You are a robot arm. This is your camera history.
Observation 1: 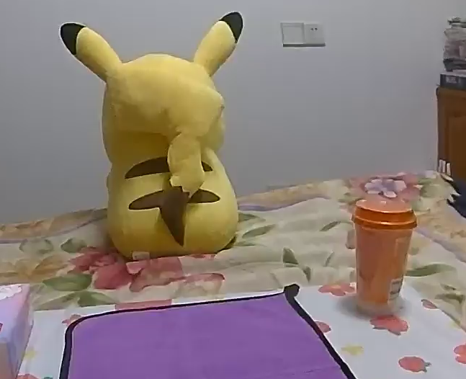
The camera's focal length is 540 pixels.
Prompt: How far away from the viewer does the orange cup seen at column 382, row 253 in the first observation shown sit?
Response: around 637 mm

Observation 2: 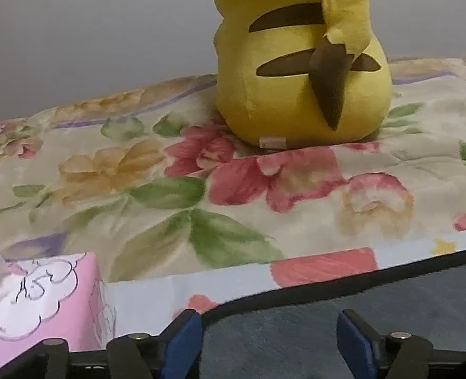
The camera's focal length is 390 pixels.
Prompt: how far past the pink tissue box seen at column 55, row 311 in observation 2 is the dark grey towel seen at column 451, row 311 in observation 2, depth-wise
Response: around 34 mm

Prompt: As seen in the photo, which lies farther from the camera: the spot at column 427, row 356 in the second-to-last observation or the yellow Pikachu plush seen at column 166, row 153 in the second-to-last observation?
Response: the yellow Pikachu plush seen at column 166, row 153 in the second-to-last observation

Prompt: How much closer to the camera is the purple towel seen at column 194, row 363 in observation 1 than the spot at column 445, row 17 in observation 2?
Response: 857 mm

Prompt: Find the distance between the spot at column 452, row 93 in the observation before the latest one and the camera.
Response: around 2028 mm

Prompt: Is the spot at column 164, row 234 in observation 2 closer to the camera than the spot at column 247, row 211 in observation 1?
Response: yes

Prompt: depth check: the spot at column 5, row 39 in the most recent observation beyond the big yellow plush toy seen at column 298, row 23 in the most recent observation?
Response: yes

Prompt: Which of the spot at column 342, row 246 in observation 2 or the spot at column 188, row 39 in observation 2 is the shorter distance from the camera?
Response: the spot at column 342, row 246 in observation 2

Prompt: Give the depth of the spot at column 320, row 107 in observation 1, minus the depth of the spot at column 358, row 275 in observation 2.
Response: 1807 mm

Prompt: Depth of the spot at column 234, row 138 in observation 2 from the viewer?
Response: around 502 mm

